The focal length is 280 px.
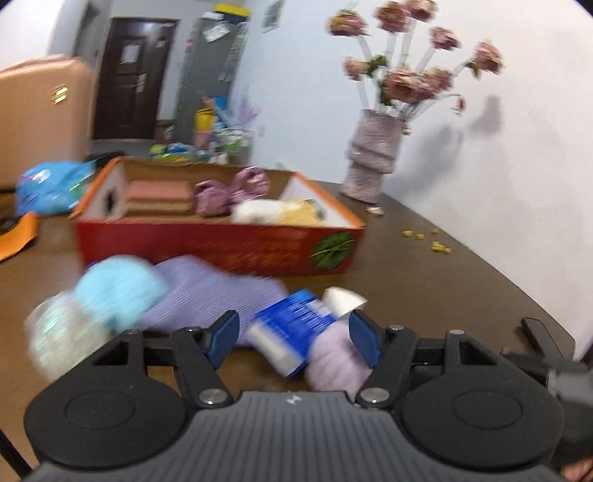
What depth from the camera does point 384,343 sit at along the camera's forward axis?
10.0 cm

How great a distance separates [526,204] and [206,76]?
9.552 feet

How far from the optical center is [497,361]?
65 millimetres

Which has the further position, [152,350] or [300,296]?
[300,296]

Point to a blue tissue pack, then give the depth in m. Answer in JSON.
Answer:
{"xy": [293, 326], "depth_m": 0.205}

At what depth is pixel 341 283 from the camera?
342 millimetres

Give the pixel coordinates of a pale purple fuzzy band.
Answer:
[334,360]

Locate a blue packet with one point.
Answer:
(52,185)

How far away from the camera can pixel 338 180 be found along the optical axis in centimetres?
114.9

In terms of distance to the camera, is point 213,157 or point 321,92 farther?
point 213,157

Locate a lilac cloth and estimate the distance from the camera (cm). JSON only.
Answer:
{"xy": [215, 293], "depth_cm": 21.6}

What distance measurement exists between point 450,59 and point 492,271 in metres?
0.630

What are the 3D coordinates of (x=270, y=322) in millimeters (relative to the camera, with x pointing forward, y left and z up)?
(203, 19, -56)

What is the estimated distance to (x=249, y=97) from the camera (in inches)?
81.70

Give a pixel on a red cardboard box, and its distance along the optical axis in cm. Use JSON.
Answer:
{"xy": [222, 245], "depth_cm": 26.5}

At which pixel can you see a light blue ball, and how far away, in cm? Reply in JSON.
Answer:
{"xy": [119, 293], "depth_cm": 18.2}

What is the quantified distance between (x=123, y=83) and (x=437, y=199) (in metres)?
4.573

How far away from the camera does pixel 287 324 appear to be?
8.09 inches

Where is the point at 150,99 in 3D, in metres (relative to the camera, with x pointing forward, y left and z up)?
(3.477, 2.293, 2.321)

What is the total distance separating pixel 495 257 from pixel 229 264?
0.641m

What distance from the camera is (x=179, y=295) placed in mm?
197

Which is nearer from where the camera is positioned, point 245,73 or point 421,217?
point 421,217

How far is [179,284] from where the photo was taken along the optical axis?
0.205 m
